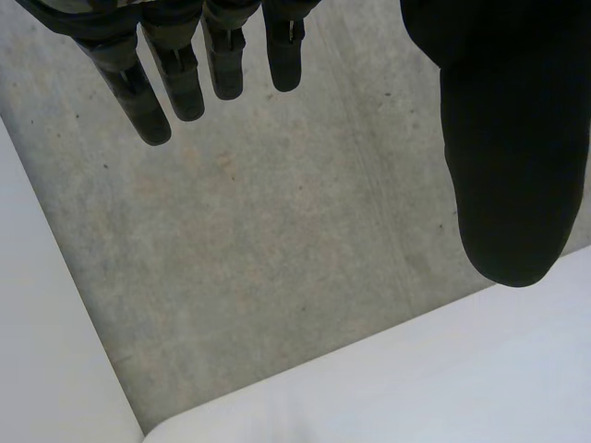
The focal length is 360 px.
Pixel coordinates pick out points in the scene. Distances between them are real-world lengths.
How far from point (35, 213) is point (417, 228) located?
680mm

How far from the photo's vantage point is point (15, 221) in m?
0.545

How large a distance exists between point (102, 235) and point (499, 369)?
0.663m

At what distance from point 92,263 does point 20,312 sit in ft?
0.517

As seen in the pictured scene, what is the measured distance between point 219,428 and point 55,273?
14.61 inches

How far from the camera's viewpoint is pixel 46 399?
47.3 centimetres

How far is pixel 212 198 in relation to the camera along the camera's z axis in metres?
0.650

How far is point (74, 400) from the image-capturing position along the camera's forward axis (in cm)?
52.2

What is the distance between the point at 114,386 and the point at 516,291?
2.459 ft

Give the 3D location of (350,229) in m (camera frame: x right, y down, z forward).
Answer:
(0.102, 0.009, 0.686)

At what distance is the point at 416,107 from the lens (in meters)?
0.680

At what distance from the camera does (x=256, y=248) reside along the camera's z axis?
668 mm

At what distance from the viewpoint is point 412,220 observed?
700 mm

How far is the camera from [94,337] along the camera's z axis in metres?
0.634

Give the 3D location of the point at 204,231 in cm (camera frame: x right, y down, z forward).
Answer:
(-16.6, 1.2, 65.4)

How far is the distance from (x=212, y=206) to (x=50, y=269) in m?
0.280

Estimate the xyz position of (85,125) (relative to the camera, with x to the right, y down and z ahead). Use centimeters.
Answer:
(-36.1, -16.9, 61.6)

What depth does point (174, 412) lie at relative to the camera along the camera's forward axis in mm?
675
